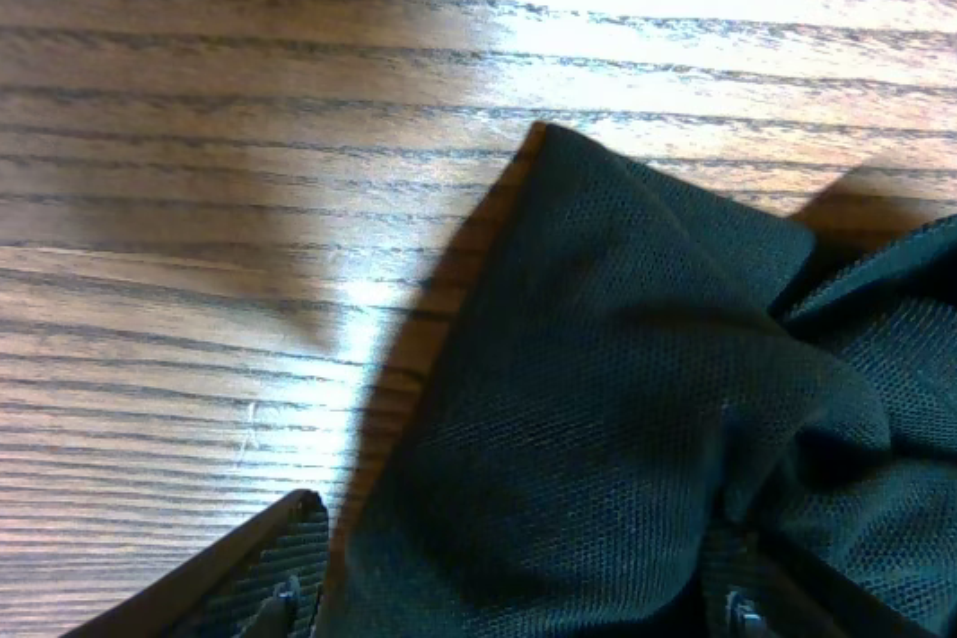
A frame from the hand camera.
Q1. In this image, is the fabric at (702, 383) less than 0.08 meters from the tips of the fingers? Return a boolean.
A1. True

